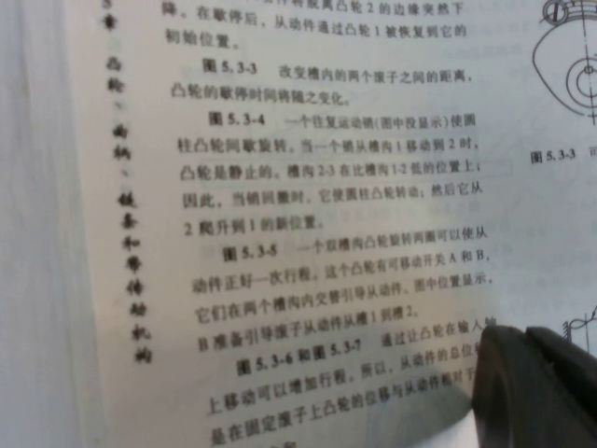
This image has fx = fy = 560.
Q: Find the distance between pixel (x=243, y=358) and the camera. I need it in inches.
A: It's 4.3 inches away.
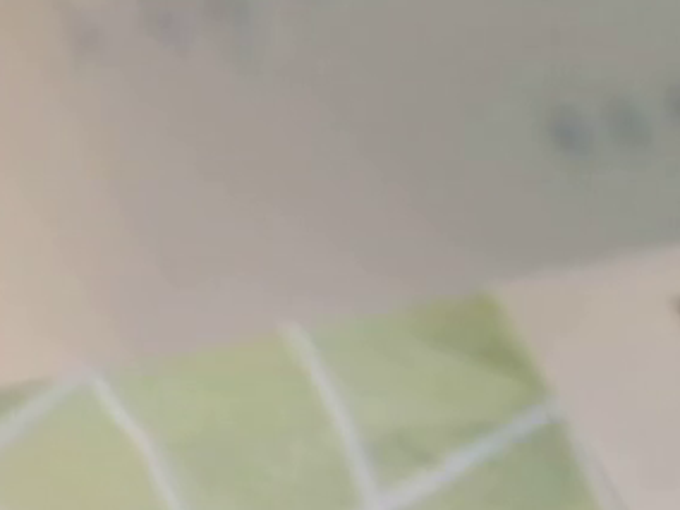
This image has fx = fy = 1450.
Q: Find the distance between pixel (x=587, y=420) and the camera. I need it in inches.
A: It's 7.0 inches away.
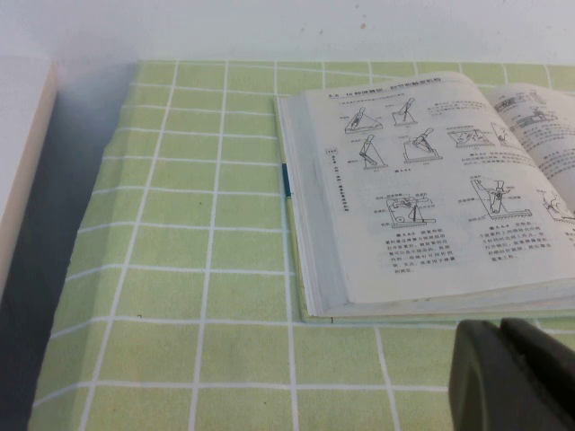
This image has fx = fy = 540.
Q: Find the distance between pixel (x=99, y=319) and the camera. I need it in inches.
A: It's 11.7 inches away.
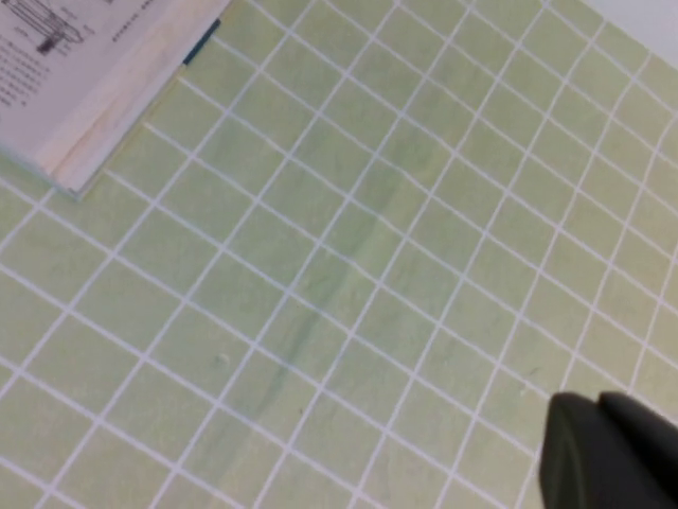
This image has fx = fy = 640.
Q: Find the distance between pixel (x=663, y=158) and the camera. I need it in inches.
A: It's 20.6 inches away.
